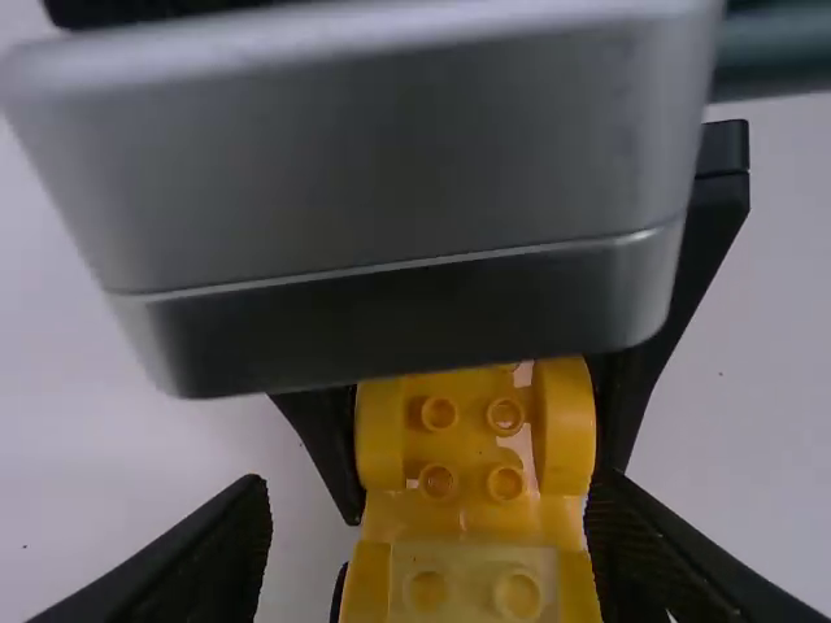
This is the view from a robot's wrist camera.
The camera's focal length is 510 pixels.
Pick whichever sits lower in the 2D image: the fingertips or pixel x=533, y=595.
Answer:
pixel x=533, y=595
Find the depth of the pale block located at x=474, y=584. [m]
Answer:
0.099 m
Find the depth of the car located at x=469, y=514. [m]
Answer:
0.113 m
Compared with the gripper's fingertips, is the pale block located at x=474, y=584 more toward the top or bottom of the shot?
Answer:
bottom
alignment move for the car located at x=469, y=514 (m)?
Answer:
0.009 m right; 0.017 m down
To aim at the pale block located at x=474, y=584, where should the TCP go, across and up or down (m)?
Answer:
0.009 m right; 0.018 m down
